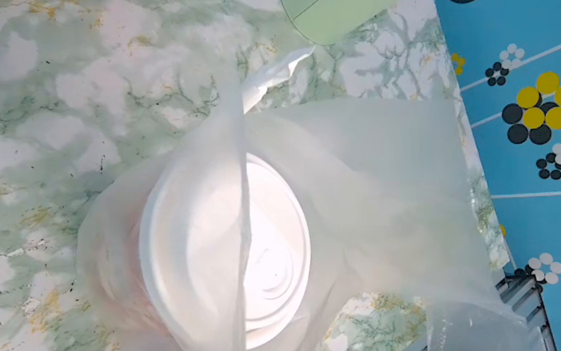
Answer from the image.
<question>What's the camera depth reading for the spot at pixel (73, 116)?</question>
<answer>around 0.337 m</answer>
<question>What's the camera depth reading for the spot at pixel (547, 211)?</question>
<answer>around 0.723 m</answer>
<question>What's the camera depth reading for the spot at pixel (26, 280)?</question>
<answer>around 0.289 m</answer>
